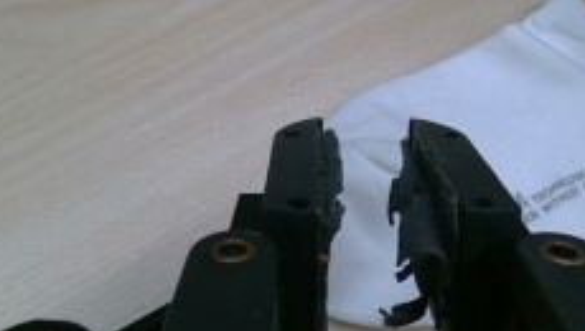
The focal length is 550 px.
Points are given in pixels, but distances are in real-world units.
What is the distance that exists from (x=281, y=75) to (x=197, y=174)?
49mm

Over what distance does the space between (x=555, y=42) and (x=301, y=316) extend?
0.644ft

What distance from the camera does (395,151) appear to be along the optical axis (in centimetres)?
18.2

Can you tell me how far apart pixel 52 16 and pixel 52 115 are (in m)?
0.044

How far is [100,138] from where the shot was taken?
17.5 cm

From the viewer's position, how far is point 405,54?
0.207 metres

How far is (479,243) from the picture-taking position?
73 millimetres

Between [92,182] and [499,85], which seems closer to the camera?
[92,182]

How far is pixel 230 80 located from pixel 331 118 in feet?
0.124

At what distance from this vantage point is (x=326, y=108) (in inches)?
7.49

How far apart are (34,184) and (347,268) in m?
0.094

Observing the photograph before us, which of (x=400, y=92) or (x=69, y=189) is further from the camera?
(x=400, y=92)

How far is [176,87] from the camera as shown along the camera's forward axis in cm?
18.8

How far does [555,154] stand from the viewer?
19.0 cm

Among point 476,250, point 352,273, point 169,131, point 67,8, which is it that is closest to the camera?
point 476,250

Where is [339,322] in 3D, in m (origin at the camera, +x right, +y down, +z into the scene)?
(0.013, 0.043, 0.154)

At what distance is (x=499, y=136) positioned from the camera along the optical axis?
19.2cm

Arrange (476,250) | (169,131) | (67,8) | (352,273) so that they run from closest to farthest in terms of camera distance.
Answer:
(476,250) → (352,273) → (169,131) → (67,8)

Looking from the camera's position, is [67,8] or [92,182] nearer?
[92,182]

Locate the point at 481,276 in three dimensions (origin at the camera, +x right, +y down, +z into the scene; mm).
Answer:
(26, 15, 74)

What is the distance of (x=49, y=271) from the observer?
6.00 inches

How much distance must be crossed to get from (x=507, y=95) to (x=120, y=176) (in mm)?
139

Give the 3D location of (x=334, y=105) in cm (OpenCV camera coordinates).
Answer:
(1.5, -2.1, 19.1)
